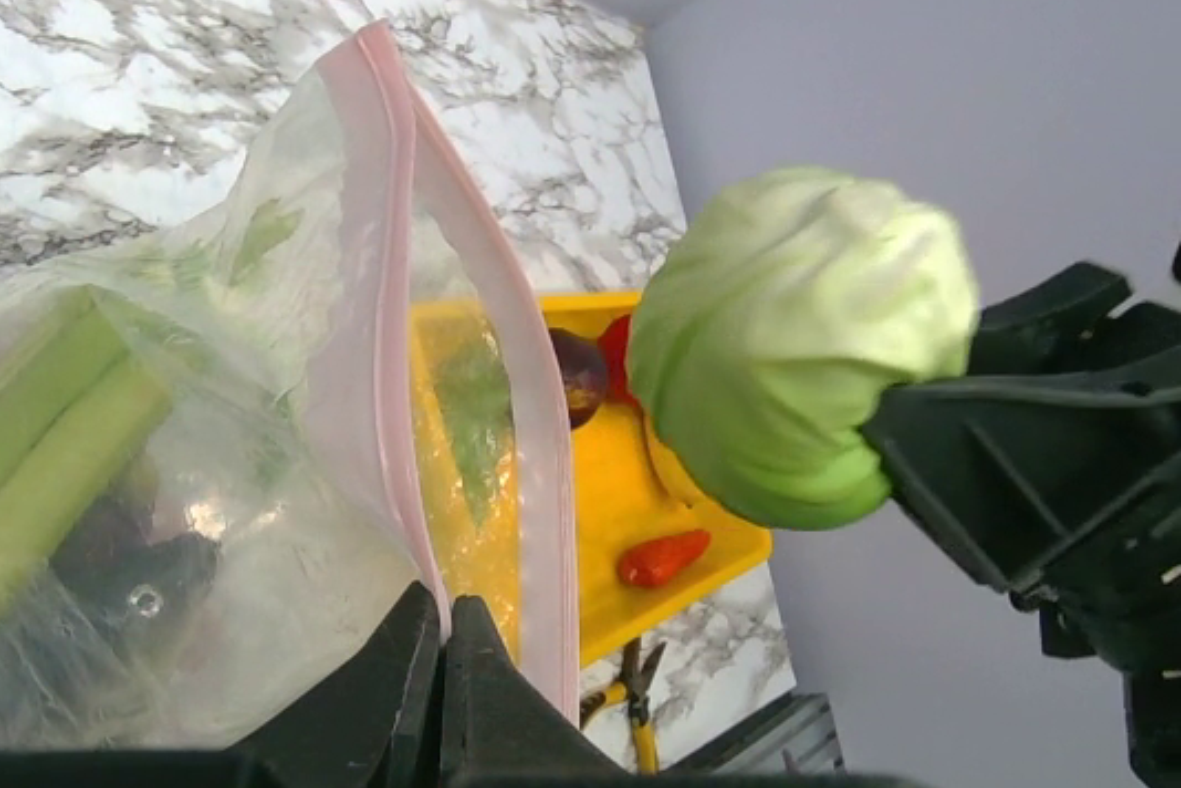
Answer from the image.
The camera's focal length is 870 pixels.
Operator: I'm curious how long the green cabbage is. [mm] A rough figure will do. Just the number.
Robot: 94
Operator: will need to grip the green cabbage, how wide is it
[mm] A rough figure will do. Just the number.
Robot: 67
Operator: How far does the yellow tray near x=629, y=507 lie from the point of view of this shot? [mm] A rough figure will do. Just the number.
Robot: 731
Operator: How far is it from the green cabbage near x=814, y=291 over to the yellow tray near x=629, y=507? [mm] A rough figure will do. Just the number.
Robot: 525
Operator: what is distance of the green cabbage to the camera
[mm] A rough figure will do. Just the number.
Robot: 211
